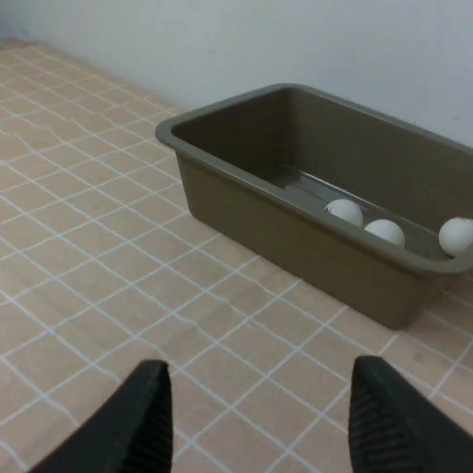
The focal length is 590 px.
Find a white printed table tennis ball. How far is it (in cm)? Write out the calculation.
Position in the image: (459, 232)
Endpoints: (442, 249), (471, 219)
Span in the image = sqrt((471 - 442)^2 + (249 - 219)^2) = 42 px
Actual span ≈ 3.8 cm
Distance = focal length * actual span / span in the image = 590 * 3.8 / 42 = 53.4 cm
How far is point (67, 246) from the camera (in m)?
0.53
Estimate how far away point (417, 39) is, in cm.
57.8
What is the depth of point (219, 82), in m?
0.76
